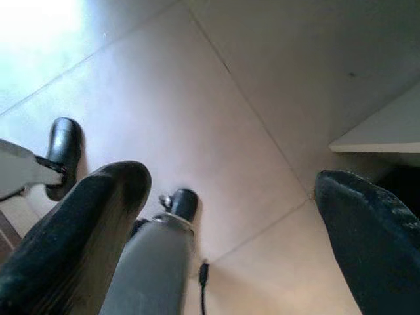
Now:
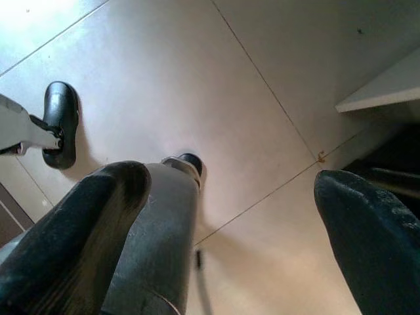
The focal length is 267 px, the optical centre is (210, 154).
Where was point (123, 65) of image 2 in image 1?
[125, 103]
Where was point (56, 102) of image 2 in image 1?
[60, 138]
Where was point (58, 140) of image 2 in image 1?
[60, 175]
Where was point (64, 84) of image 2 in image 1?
[69, 120]
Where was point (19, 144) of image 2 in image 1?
[23, 186]
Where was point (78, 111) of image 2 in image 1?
[81, 145]
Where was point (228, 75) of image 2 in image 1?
[225, 114]
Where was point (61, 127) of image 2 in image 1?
[64, 163]
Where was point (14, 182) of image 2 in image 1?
[15, 212]
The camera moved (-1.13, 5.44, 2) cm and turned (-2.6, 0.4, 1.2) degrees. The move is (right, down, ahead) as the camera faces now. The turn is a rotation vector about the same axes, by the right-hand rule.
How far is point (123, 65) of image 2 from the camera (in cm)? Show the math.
In image 1: (125, 103)
Lens distortion: small
Corrected for the turn = (125, 103) rotated by (2.6, -0.4, -1.2) degrees = (121, 92)
Parallax in y = 92 - 65 = 27 px
Pixels from centre = 92 - 154 = -62 px
Depth = (focal length * move down - pixels from centre * move ahead) / parallax = (267 * 5.44 - (-62) * 2) / 27 = (1452.48 - (-124)) / 27 = 1576.48 / 27 = 58.4 cm
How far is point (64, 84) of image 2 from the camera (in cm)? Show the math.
In image 1: (69, 120)
Lens distortion: small
Corrected for the turn = (69, 120) rotated by (2.6, -0.4, -1.2) degrees = (65, 110)
Parallax in y = 110 - 84 = 26 px
Pixels from centre = 110 - 154 = -44 px
Depth = (focal length * move down - pixels from centre * move ahead) / parallax = (267 * 5.44 - (-44) * 2) / 26 = (1452.48 - (-88)) / 26 = 1540.48 / 26 = 59.2 cm
